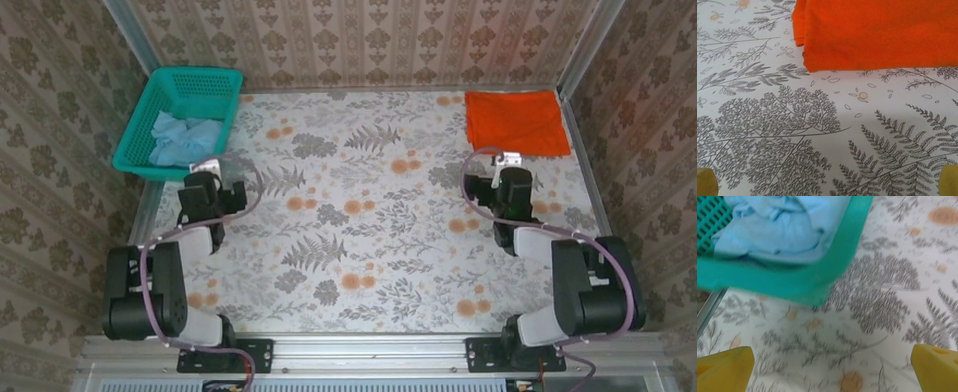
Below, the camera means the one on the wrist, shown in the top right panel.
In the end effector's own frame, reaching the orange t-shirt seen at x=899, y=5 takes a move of 8.3 centimetres to the right, 5.3 centimetres up and 19.8 centimetres forward.
